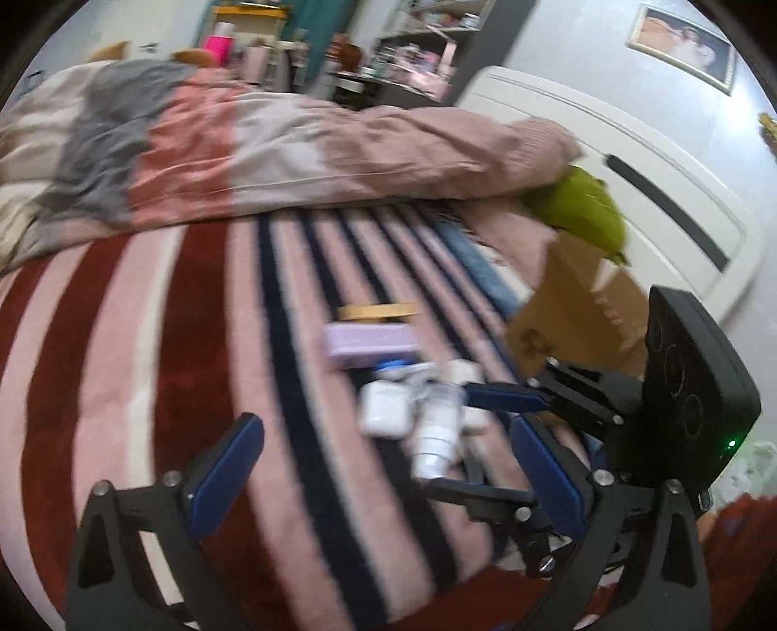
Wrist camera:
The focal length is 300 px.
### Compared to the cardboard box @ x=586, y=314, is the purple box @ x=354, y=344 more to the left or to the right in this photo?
left

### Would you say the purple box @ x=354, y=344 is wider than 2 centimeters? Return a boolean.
true

